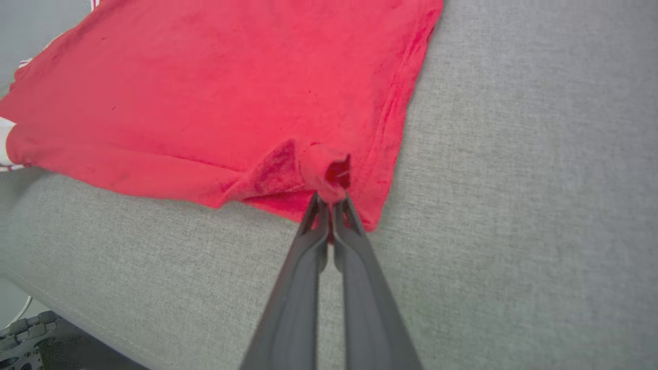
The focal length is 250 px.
> distance from camera to the point at (522, 176), in centimetres?
Depth: 13.9 cm.
> distance from camera to the point at (239, 52), in centimetres?
Depth: 21.3 cm.
> distance from camera to the point at (419, 325), in centimetres?
Depth: 12.5 cm.
> distance from camera to the point at (489, 72), in centimetres?
Depth: 16.8 cm.
> distance from camera to the point at (392, 252), in centimetres?
Depth: 13.7 cm.
> distance from camera to the point at (370, 306), in centimetres?
Depth: 6.0 cm.
